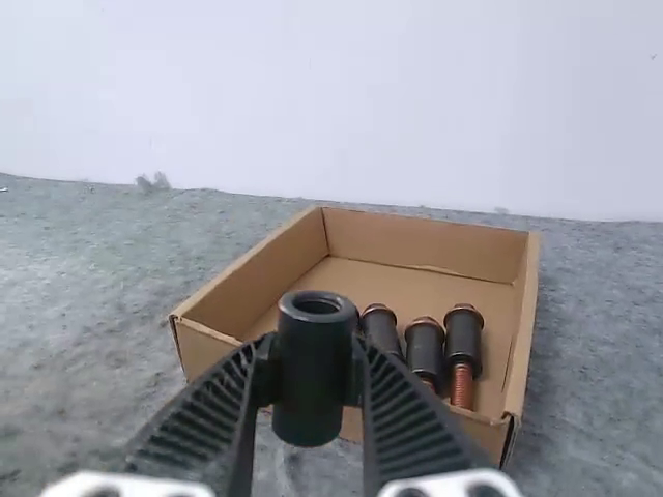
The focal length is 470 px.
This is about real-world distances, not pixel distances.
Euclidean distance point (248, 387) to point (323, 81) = 0.360 metres.
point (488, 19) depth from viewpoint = 0.350 metres.
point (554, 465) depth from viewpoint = 0.189 metres.
